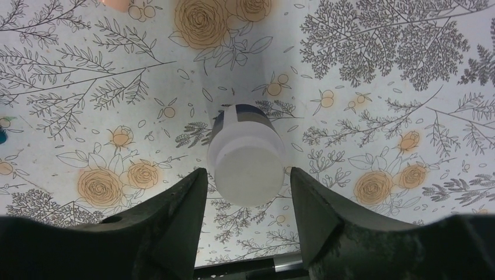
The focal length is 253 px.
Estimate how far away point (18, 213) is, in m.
0.229
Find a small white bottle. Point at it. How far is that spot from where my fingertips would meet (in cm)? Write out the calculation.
Where the fingertips would meet: at (248, 173), depth ≈ 14.9 cm
Small white bottle: at (247, 153), depth ≈ 13.7 cm
Forward = object depth − fingertip depth = 13.7 − 14.9 = -1.2 cm
Right of the fingertips ≈ 0.0 cm
Down from the fingertips ≈ -1.3 cm
Total distance = √(forward² + right² + down²) = √((-1.2)² + 0.0² + (-1.3)²) = 1.8 cm
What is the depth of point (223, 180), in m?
0.140
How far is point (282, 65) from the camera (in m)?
0.204
